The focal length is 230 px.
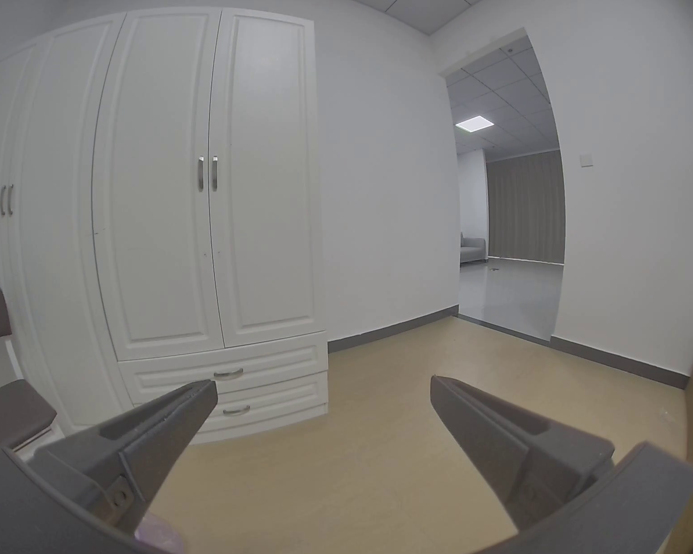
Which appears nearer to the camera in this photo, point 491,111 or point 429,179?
point 429,179

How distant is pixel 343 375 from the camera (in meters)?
1.359

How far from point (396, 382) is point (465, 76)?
375.8 cm

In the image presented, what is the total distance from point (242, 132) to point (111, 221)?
1.716 ft

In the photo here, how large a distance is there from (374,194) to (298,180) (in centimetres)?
91.0

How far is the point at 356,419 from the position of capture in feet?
3.253

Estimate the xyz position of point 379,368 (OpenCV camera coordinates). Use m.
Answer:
(0.218, 0.575, 1.422)

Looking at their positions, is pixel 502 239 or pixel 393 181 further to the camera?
pixel 502 239

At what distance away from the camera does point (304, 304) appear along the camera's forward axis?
871 mm

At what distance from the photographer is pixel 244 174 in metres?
0.687

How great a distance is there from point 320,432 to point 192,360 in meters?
0.613

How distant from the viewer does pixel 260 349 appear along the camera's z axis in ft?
2.641

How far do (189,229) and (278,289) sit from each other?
36.8 centimetres

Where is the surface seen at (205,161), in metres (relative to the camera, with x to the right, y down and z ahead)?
(-0.447, -0.372, 0.614)

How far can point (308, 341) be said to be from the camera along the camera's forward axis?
0.897m

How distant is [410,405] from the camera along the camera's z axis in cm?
106.9

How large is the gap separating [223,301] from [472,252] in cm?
564.1

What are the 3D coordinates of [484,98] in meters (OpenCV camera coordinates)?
(2.267, -2.761, 2.832)

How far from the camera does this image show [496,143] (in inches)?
179.77

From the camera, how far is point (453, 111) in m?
3.410

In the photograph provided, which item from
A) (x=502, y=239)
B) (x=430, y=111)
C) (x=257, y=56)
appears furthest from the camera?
(x=502, y=239)

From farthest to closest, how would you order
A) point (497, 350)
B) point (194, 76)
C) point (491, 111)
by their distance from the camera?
point (491, 111) > point (497, 350) > point (194, 76)

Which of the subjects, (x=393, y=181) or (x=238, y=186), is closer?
(x=238, y=186)
